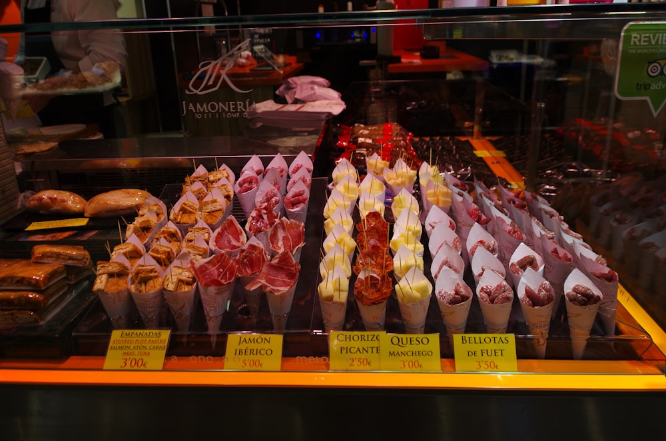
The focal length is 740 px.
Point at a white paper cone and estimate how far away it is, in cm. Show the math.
Pixel: (215, 304)
Edges: (210, 333), (218, 286)
Size in pixels = sqrt((218 - 210)^2 + (333 - 286)^2) = 48 px
Physical size: about 9.7 cm
Distance = focal length * physical size / size in pixels = 740 * 9.7 / 48 = 149.5 cm
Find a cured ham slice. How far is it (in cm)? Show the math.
Pixel: (277, 275)
Edges: (248, 290), (298, 262)
Size in pixels = sqrt((298 - 248)^2 + (290 - 262)^2) = 57 px
Physical size: about 11.8 cm
Distance = focal length * physical size / size in pixels = 740 * 11.8 / 57 = 153.2 cm
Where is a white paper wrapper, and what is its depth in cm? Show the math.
Pixel: (580, 313)
Edges: (579, 270), (580, 359)
Size in pixels = sqrt((580 - 579)^2 + (359 - 270)^2) = 89 px
Physical size: about 17.7 cm
Distance = focal length * physical size / size in pixels = 740 * 17.7 / 89 = 147.2 cm
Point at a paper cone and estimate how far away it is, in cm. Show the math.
Pixel: (445, 302)
Edges: (446, 266), (458, 333)
Size in pixels = sqrt((458 - 446)^2 + (333 - 266)^2) = 68 px
Physical size: about 13.5 cm
Distance = focal length * physical size / size in pixels = 740 * 13.5 / 68 = 146.9 cm
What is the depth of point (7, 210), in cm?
205.7
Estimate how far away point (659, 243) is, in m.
1.589
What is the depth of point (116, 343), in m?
1.507
